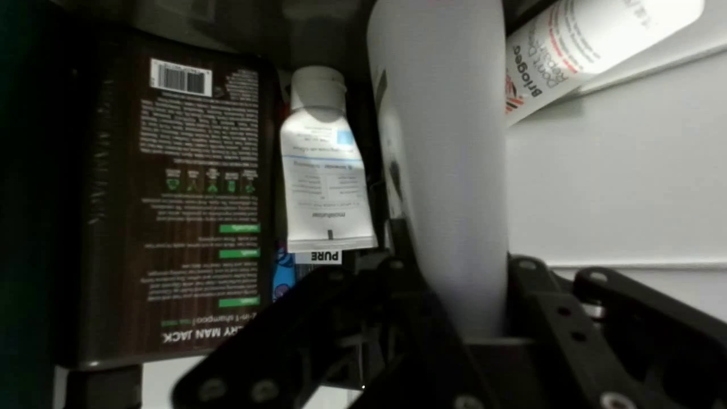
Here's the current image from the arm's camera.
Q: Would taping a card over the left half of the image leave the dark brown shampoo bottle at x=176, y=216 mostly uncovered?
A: no
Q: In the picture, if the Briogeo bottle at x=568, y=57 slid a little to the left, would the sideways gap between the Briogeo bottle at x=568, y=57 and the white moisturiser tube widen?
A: no
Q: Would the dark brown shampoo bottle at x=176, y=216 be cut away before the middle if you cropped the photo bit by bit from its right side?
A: no
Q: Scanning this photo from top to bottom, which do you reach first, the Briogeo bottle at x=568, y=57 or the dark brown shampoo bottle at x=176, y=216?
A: the Briogeo bottle
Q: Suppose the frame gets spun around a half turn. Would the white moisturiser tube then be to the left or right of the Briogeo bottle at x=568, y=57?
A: right
